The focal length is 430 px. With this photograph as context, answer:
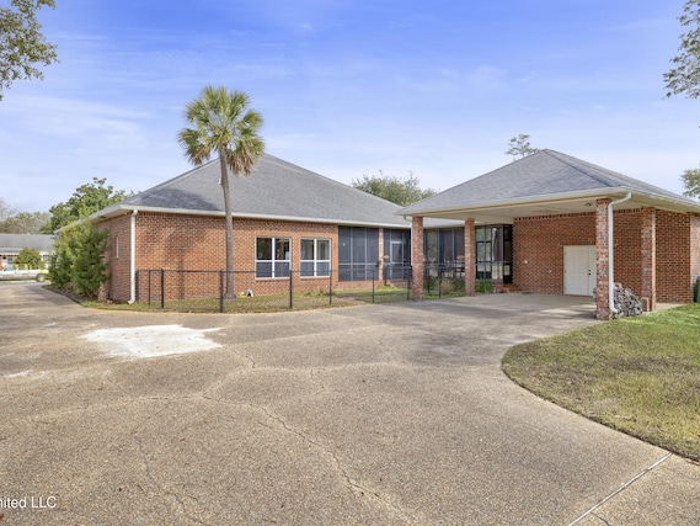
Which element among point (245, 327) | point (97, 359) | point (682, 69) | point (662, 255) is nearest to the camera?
point (97, 359)

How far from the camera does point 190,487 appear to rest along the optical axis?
3077mm

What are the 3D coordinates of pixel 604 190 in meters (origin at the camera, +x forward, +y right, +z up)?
(10.68, 6.28, 1.79)

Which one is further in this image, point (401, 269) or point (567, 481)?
point (401, 269)

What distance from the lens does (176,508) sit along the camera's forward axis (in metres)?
2.81

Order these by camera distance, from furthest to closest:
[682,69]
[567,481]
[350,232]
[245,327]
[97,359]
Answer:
[350,232], [682,69], [245,327], [97,359], [567,481]

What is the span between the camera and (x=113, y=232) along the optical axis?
16.5 meters

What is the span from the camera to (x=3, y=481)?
312 cm

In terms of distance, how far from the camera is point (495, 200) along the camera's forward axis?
43.3ft

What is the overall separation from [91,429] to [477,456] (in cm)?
361

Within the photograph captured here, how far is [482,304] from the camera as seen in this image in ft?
46.8

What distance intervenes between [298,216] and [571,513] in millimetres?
15989

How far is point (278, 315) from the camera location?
1198cm

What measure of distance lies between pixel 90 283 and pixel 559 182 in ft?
52.7

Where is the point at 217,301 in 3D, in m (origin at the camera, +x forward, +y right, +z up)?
(14.89, -4.65, -1.33)

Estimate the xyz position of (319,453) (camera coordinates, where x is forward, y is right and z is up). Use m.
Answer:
(3.64, -0.26, -1.62)

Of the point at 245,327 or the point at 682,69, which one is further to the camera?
the point at 682,69

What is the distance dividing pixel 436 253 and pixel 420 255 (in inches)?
314

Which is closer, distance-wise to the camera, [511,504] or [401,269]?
[511,504]

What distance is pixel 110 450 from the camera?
3.66m

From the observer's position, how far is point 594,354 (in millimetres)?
7256

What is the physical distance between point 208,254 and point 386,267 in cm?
965

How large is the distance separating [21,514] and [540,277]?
1839 centimetres
